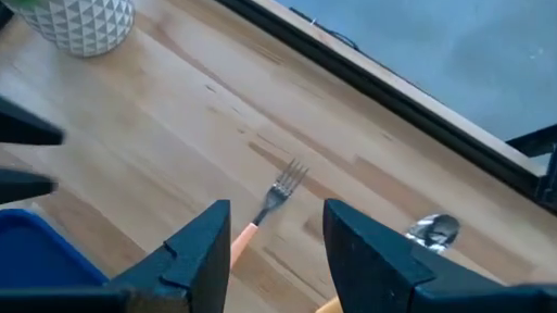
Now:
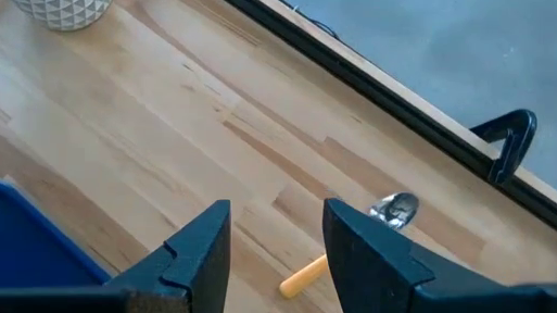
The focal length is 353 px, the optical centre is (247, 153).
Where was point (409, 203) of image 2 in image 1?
[450, 227]
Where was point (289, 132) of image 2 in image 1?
[316, 152]
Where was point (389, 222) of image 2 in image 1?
[429, 247]
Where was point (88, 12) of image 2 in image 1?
[110, 37]
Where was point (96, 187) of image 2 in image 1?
[121, 213]
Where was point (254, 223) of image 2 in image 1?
[284, 248]
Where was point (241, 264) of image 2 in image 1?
[274, 293]
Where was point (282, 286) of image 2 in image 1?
out of view
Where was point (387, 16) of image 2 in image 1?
[406, 24]
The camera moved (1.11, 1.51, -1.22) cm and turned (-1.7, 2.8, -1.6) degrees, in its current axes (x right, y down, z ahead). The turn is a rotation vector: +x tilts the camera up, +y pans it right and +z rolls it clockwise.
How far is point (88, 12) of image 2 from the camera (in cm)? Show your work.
In image 1: (110, 37)
Lens distortion: small
Without the rotation = (110, 37) rotated by (1.7, -2.8, 1.6) degrees = (92, 19)
Shift in y = 19 − 12 = 7 px, too small to triangulate
Depth ≈ 46.8 cm
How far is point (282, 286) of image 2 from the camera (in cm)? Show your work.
In image 1: out of view, so can't triangulate
Depth ≈ 41.2 cm
